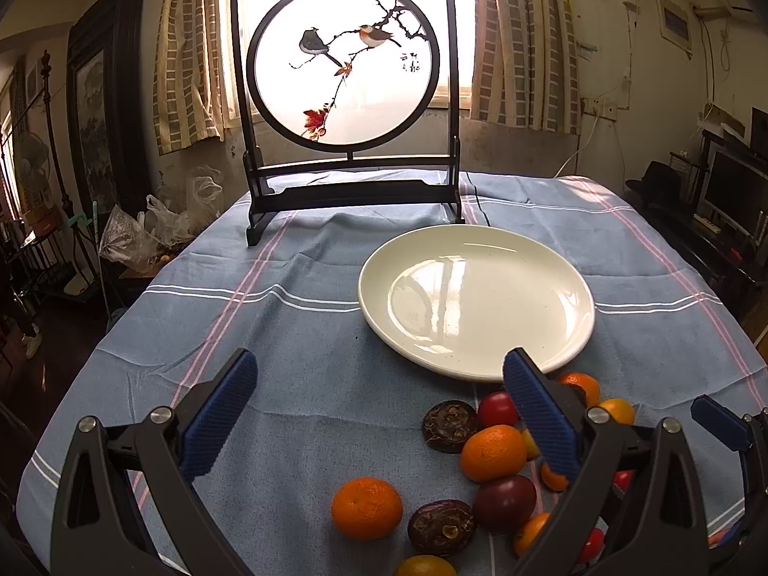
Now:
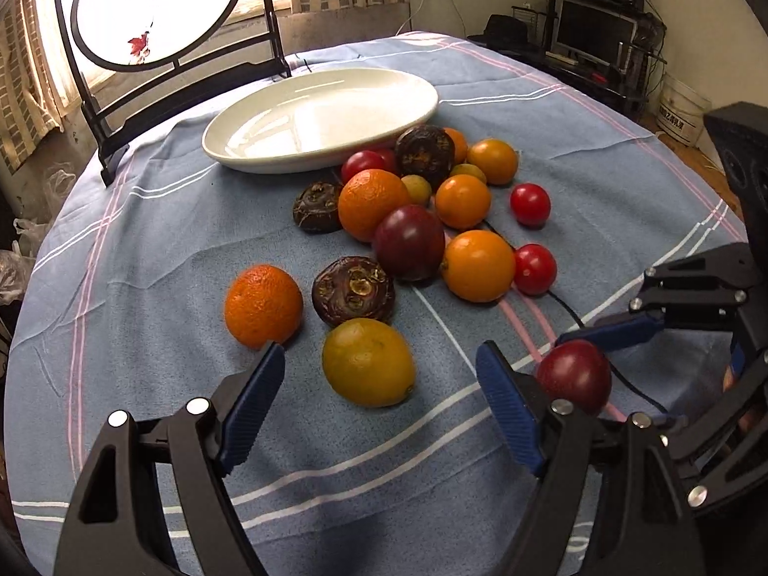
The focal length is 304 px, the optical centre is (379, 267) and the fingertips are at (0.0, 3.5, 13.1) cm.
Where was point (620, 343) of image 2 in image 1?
out of view
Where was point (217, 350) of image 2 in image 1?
[315, 519]
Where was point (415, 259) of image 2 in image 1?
[501, 521]
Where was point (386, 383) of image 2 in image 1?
out of view
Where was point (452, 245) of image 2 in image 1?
[534, 522]
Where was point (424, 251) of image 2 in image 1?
[511, 520]
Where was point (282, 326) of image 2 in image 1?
[376, 535]
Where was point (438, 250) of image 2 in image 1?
[522, 521]
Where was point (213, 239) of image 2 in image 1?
[342, 409]
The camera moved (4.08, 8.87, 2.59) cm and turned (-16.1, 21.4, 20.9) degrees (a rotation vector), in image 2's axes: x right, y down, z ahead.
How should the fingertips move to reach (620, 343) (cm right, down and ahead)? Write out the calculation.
Same point in image 1: out of view, so can't triangulate
Estimated depth ≈ 11.2 cm
Right of the camera ≈ 12.0 cm
Down from the camera ≈ 3.8 cm
Offset = (right, down, depth) - fingertips = (12.0, 3.8, 11.2) - (0.0, 3.5, 13.1) = (12.0, 0.3, -1.9) cm
Is that point where the fingertips would close? no
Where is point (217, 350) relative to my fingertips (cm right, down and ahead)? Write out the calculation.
Same point in image 1: (315, 519)
Lens distortion: too large to triangulate
Estimated depth ≈ 14.9 cm
Right of the camera ≈ -9.1 cm
Down from the camera ≈ 4.7 cm
Offset = (right, down, depth) - fingertips = (-9.1, 4.7, 14.9) - (0.0, 3.5, 13.1) = (-9.1, 1.2, 1.8) cm
Is that point where the fingertips would close? no
